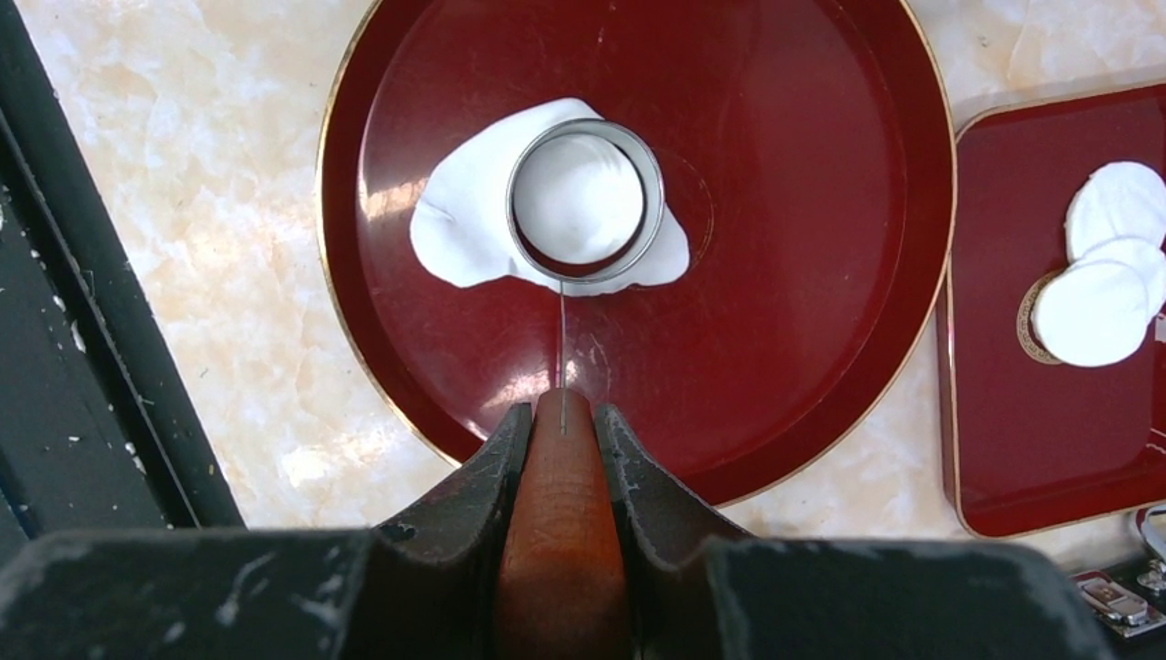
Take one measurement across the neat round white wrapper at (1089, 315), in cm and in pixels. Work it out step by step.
Actual span: about 5.9 cm
Endpoints: (1089, 263), (1089, 366)
Span in the image = 366 - 263 = 103 px
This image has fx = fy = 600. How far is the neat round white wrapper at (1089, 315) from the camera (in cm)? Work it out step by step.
Depth = focal length * actual span / span in the image = 600 * 5.9 / 103 = 34.4 cm
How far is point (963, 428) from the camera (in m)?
0.346
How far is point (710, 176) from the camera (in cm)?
29.8
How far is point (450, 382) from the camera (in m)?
0.304
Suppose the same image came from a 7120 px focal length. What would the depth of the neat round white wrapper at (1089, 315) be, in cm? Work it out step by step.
Depth = focal length * actual span / span in the image = 7120 * 5.9 / 103 = 407.8 cm
